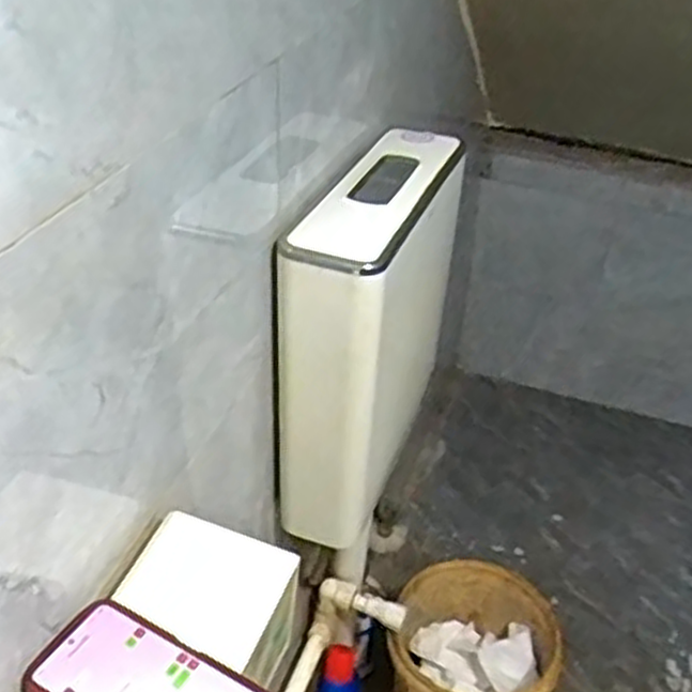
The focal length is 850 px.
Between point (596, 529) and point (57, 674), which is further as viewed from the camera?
point (596, 529)

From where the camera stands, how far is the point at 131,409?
2.023 ft

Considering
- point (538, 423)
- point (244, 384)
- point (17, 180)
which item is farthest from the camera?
point (538, 423)

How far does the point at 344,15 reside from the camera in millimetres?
870

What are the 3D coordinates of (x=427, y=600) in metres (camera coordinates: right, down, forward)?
(0.139, 0.434, 1.455)

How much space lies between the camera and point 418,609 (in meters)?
1.389

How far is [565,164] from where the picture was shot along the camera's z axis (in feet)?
6.284

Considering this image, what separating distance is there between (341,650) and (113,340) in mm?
835

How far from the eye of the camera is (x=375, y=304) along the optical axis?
78.7 centimetres

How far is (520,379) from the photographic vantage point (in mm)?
2220

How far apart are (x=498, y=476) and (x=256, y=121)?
1.427 metres

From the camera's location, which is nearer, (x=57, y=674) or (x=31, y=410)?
(x=31, y=410)

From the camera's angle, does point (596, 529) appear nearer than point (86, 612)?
No

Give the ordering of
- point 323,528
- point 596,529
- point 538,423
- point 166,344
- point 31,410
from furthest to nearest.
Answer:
point 538,423, point 596,529, point 323,528, point 166,344, point 31,410

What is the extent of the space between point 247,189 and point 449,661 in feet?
3.243

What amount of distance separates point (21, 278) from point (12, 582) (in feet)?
0.627

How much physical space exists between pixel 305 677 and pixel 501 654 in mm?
346

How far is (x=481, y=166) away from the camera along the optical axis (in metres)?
1.972

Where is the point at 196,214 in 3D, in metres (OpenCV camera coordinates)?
(-0.114, -0.101, 0.648)

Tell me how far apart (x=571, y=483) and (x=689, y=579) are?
0.334 metres

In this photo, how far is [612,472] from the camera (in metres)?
2.073

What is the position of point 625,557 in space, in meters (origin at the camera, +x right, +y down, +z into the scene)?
(0.606, 0.459, 1.837)

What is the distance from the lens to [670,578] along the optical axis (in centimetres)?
180.2
